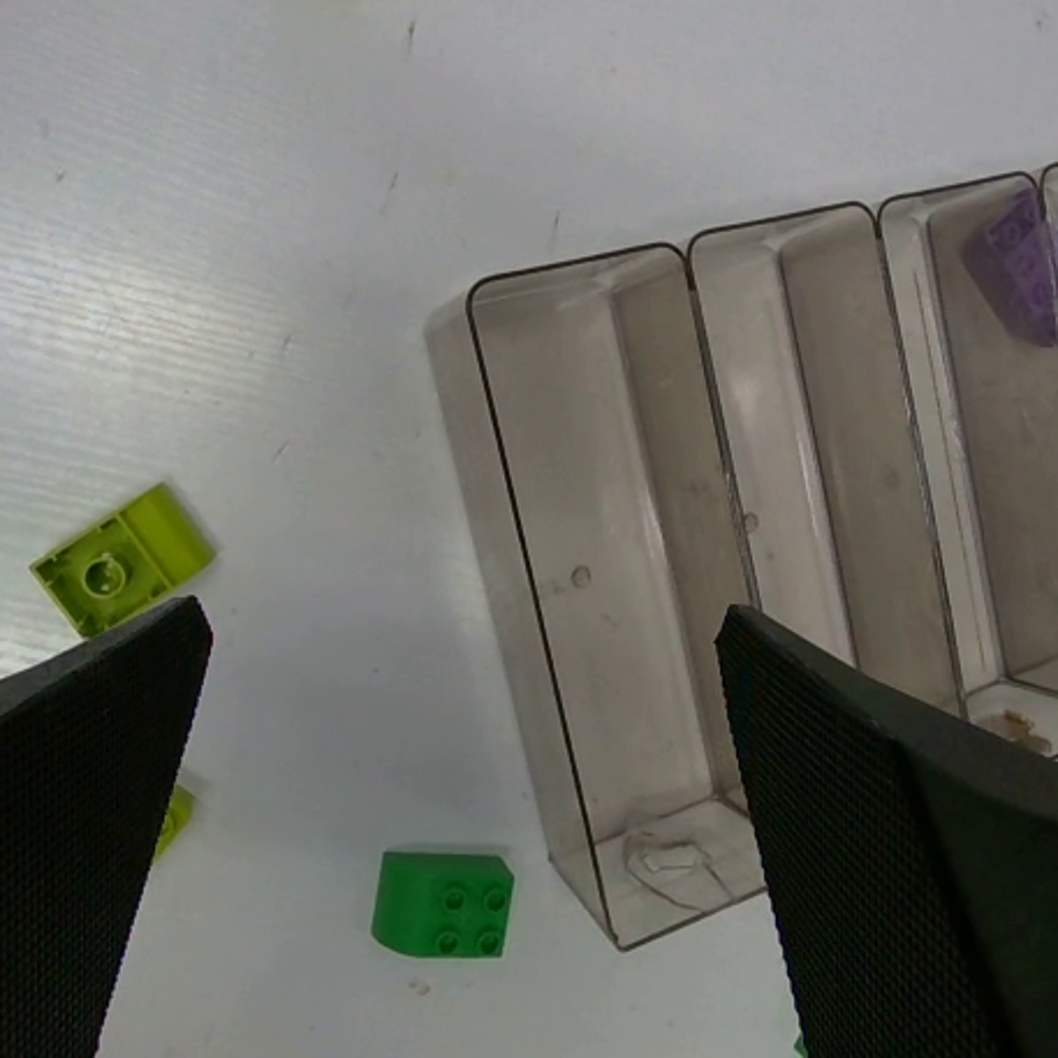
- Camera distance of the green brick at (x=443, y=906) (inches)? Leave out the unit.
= 12.8
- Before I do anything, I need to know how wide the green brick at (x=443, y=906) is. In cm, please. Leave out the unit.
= 4.8
